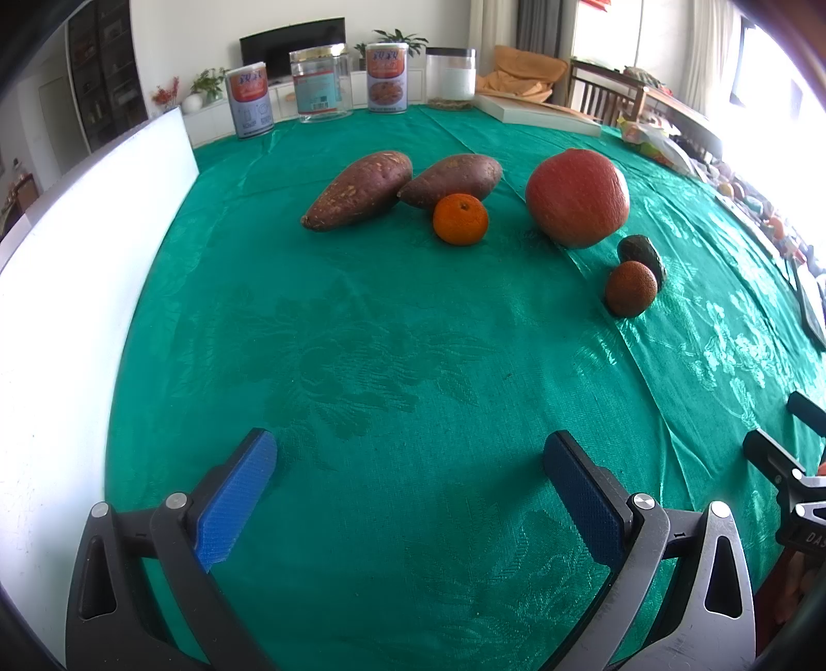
**Question:** The small orange located at (460, 215) width? [cm] Number only.
**Answer:** 3.2

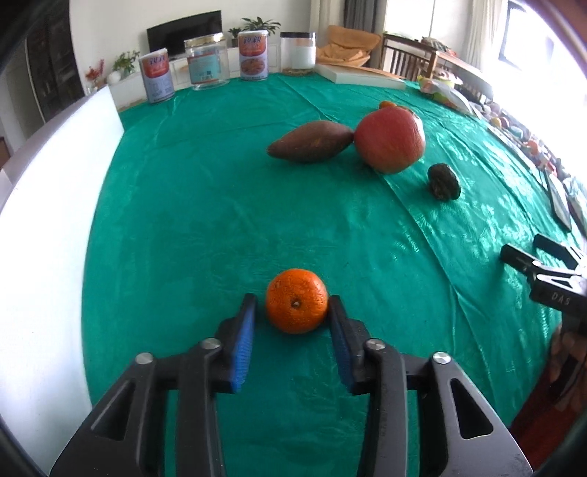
**Question:** The orange located at (296, 302) width? [cm] Number only.
**Answer:** 3.0

